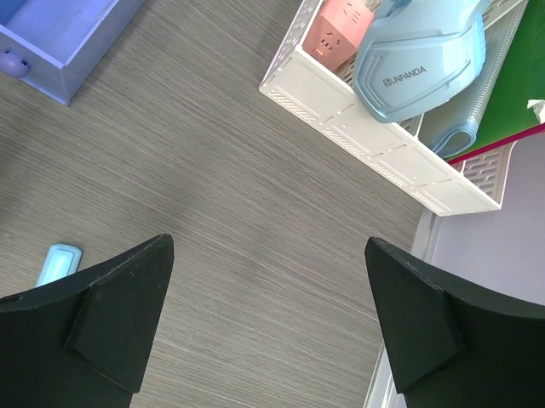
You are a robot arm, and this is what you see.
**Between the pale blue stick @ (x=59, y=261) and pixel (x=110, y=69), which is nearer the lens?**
The pale blue stick @ (x=59, y=261)

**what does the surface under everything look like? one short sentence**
It's a flat grey-brown surface with a streaky wood-grain look.

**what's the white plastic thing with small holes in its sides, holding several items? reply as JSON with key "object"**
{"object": "basket"}

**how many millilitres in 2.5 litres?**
2500 mL

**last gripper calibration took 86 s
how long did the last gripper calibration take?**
86 s

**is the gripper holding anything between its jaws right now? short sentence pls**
No, there's nothing between the jaws.

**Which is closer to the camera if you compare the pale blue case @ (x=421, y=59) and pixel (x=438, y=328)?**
Pixel (x=438, y=328)

